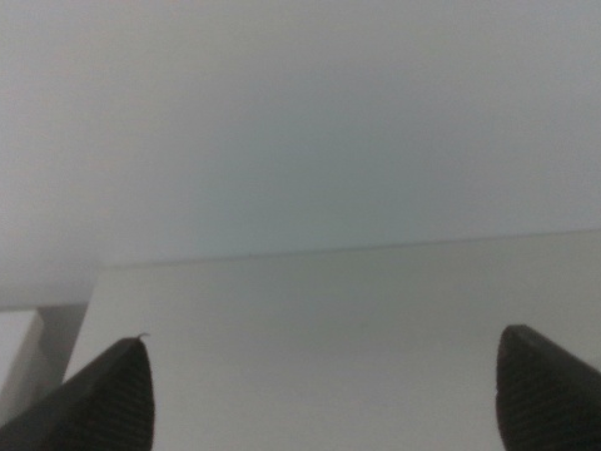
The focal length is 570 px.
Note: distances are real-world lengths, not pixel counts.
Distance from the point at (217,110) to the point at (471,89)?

0.246 metres

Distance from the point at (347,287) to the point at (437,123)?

0.194 metres

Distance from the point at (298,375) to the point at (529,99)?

0.345 metres

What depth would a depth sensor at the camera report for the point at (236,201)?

0.612 metres

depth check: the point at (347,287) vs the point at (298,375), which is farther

the point at (347,287)

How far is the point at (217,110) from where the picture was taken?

0.552 metres

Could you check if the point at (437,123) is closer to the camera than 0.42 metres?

no

